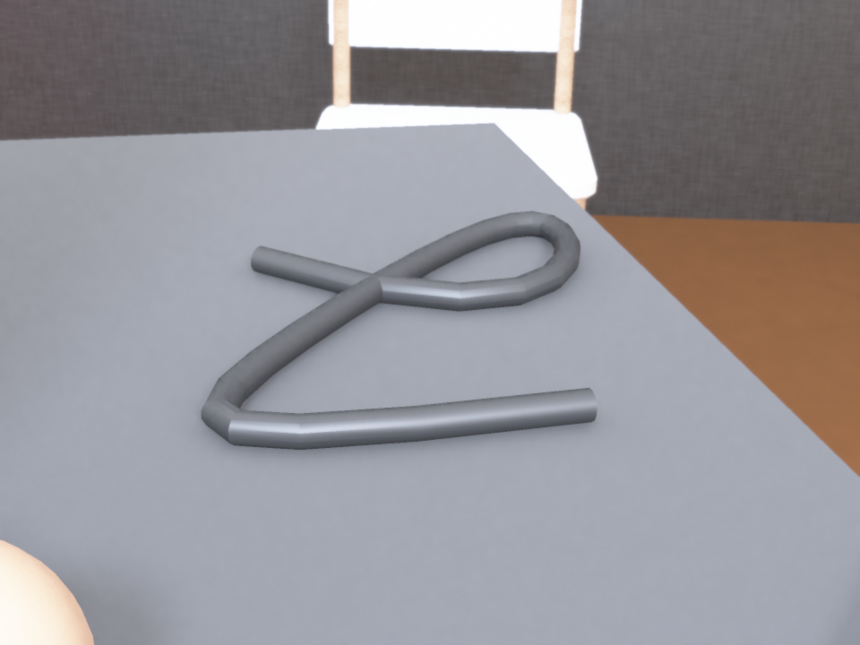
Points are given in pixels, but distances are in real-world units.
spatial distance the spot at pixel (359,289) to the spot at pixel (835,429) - 205.6 cm
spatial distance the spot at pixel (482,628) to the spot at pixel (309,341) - 9.7 cm
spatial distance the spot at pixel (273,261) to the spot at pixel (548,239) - 7.2 cm
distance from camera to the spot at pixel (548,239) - 33.7 cm
